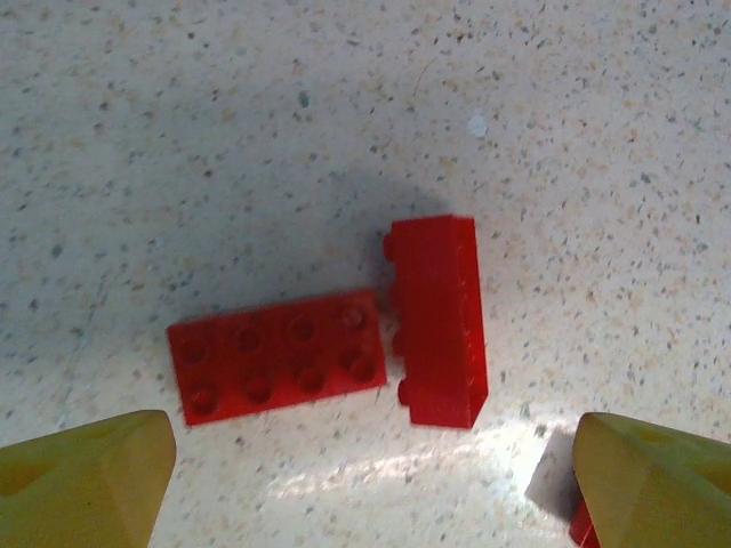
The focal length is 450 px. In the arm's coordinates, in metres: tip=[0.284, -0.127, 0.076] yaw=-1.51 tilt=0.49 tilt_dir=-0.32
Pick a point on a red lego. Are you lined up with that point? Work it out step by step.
Red lego: at (252, 362)
Going straight down, the gripper lands at: (343, 381)
Error right in the picture ≈ -0.028 m
Error up in the picture ≈ 0.007 m
Picture right, in the arm's axes = (cos(yaw), sin(yaw)) = (cos(-1.51), sin(-1.51)) = (0.061, -0.998)
Picture up, in the arm's axes = (-sin(yaw), cos(yaw)) = (0.998, 0.061)
Move = error right * picture right + error up * picture up = -0.028 * (0.061, -0.998) + 0.007 * (0.998, 0.061) = (0.005, 0.028) m
Target = tip + move = (0.284, -0.127) + (0.005, 0.028) = (0.289, -0.099) m
Distance to move = sqrt(0.005^2 + 0.028^2) = 0.028 m
Lined up (within 0.02 m)? 0.028 >= 0.02, so no
